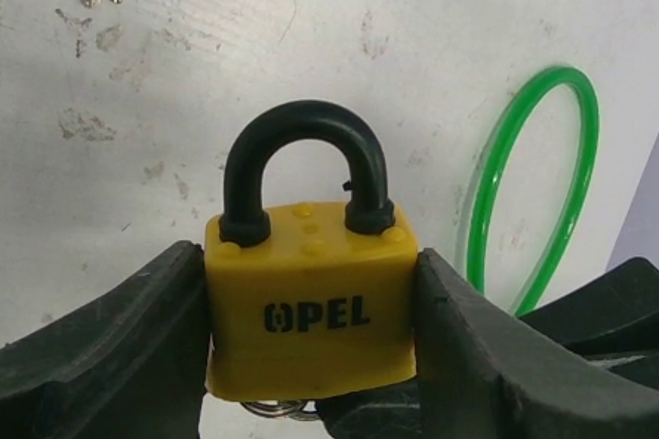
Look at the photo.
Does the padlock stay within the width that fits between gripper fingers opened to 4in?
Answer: Yes.
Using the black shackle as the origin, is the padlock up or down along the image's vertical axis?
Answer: Down.
